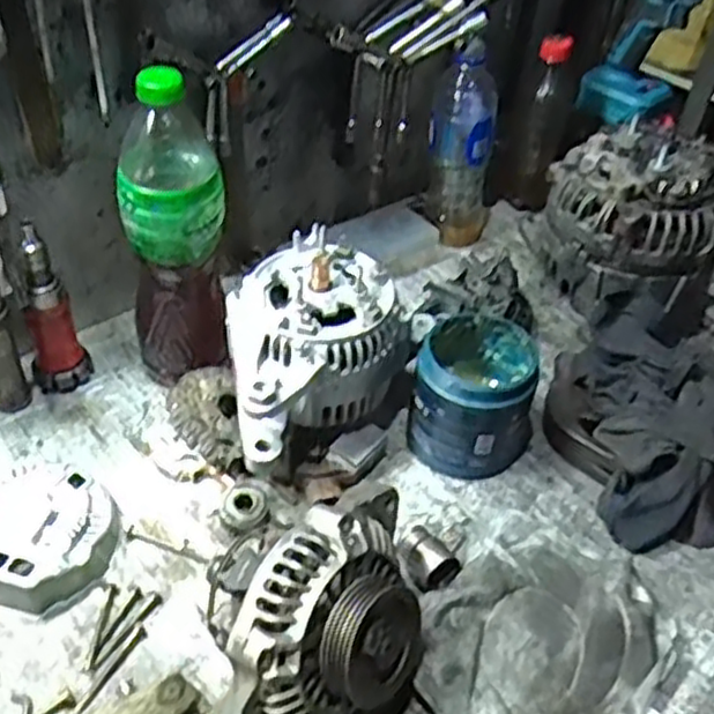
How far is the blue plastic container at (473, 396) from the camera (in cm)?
64.9
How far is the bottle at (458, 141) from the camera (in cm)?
82.8
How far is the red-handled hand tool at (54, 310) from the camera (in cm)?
66.8
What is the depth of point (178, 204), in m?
0.599
